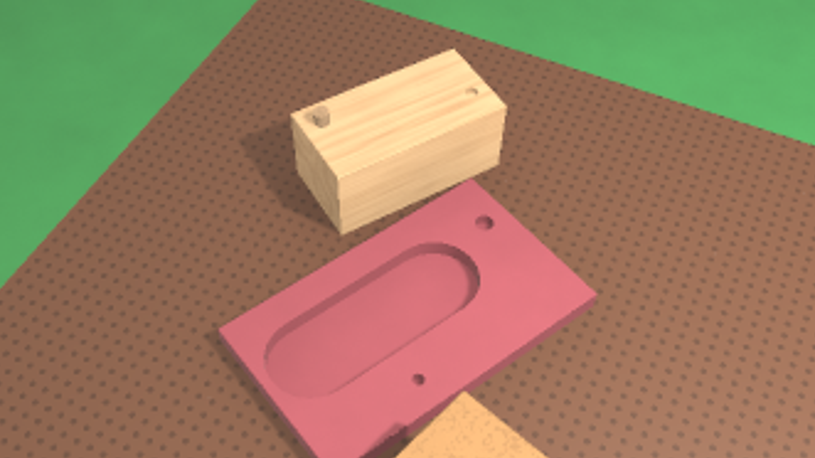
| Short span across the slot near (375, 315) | 0.050 m |
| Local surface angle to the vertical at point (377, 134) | 90 degrees |
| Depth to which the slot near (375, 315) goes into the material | 0.010 m |
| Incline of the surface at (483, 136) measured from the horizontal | 90 degrees |
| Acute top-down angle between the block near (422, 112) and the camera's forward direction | 58 degrees |
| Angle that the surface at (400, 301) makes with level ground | 0 degrees |
